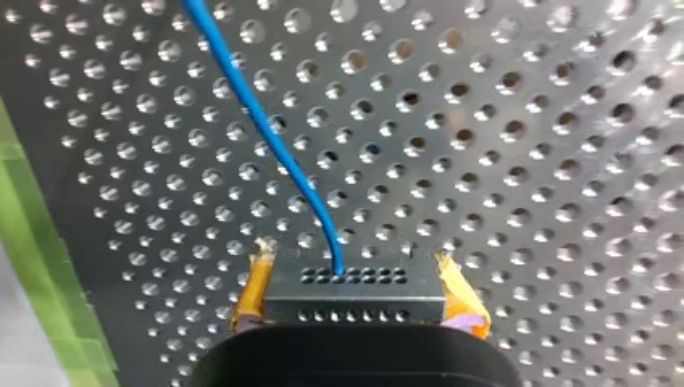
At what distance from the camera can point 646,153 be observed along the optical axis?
196mm

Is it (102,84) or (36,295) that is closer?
(102,84)

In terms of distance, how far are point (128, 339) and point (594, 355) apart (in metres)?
0.262

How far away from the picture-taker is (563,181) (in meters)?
0.207

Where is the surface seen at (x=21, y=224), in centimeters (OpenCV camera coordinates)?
(-18.2, 1.0, 27.5)

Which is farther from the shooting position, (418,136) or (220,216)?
(220,216)

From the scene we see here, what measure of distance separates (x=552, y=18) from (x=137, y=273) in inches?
9.44

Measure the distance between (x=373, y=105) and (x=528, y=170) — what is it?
0.235ft

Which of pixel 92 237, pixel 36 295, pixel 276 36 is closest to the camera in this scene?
pixel 276 36

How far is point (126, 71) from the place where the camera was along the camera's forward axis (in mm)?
223

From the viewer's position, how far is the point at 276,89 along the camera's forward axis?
0.700ft

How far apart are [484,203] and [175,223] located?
15.6 cm

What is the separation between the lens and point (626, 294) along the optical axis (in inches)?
8.80

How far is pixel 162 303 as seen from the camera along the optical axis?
0.281m

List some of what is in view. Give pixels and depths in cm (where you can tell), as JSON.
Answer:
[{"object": "perforated table", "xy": [523, 162], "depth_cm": 20.6}, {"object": "black connector", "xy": [355, 305], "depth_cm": 11.0}, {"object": "blue cable", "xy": [266, 131]}]

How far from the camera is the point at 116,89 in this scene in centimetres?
22.9

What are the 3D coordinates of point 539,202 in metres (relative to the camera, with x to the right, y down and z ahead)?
(0.085, -0.002, 0.213)

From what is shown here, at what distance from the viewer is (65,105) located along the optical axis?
23.7cm
